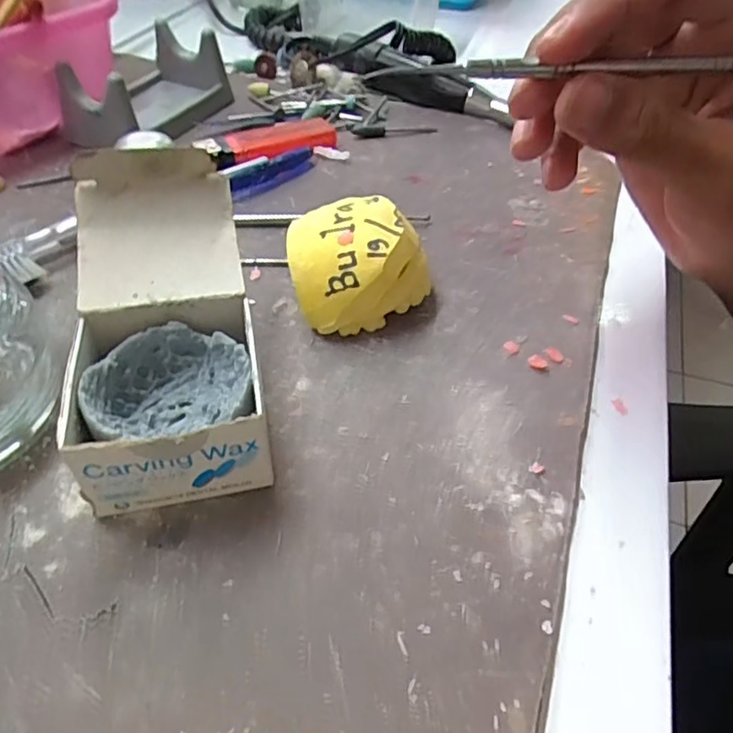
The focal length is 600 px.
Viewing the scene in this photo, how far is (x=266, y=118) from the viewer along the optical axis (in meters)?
0.368

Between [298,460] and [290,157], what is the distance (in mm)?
191

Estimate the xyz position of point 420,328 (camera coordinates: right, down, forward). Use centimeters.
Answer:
(2.2, -1.5, 24.5)

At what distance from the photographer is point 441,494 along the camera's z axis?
0.631ft

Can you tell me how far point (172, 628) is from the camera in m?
0.160

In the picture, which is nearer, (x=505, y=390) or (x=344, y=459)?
(x=344, y=459)

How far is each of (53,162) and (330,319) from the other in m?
0.205

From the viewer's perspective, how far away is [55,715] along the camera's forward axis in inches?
5.73

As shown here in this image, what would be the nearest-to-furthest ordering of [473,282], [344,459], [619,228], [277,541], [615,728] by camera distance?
1. [615,728]
2. [277,541]
3. [344,459]
4. [473,282]
5. [619,228]

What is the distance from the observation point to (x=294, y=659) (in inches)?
6.18

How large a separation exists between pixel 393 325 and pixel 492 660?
12.9 centimetres

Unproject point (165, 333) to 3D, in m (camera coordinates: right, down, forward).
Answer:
(-0.066, -0.011, 0.199)

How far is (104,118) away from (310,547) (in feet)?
0.865

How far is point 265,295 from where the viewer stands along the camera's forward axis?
0.838ft

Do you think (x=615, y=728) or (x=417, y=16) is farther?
(x=417, y=16)

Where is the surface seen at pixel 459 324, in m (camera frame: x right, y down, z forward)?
(0.038, -0.017, 0.247)

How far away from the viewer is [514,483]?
0.643 ft

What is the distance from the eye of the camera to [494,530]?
0.184m

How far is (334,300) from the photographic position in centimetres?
22.7

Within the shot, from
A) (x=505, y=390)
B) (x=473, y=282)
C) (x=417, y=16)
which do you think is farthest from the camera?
(x=417, y=16)

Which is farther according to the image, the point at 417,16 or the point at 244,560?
the point at 417,16

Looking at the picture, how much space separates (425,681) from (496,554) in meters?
0.042

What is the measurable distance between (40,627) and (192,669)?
0.142 ft
